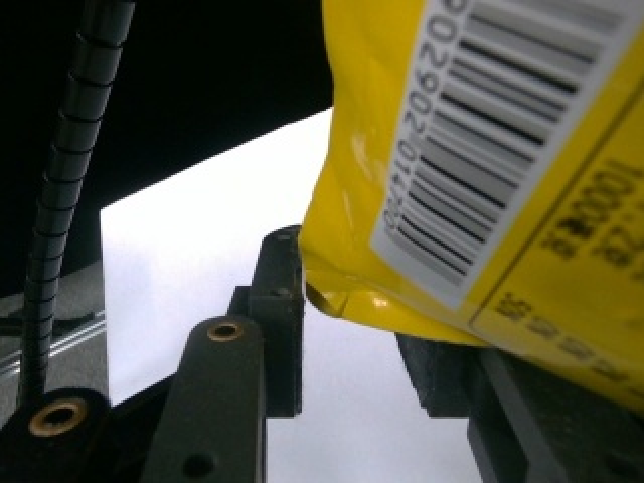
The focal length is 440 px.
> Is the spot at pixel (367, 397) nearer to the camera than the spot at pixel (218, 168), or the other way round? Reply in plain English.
Looking at the spot at pixel (218, 168) and the spot at pixel (367, 397), the camera sits closer to the spot at pixel (367, 397).
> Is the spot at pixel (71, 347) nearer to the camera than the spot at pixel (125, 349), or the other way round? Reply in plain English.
Looking at the spot at pixel (125, 349) and the spot at pixel (71, 347), the camera sits closer to the spot at pixel (125, 349).
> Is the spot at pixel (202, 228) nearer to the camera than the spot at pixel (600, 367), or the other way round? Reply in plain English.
Looking at the spot at pixel (600, 367) and the spot at pixel (202, 228), the camera sits closer to the spot at pixel (600, 367).
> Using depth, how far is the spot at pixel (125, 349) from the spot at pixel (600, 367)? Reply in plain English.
Taking depth into account, the spot at pixel (125, 349) and the spot at pixel (600, 367) are 26.6 cm apart.
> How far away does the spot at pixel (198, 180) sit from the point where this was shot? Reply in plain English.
In camera coordinates, the spot at pixel (198, 180) has a depth of 37.1 cm.
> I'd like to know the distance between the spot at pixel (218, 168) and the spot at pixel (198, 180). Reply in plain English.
The real-world distance between the spot at pixel (218, 168) and the spot at pixel (198, 180) is approximately 2.0 cm.
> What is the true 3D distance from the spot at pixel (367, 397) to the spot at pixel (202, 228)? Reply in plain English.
The actual distance between the spot at pixel (367, 397) and the spot at pixel (202, 228) is close to 18.3 cm.
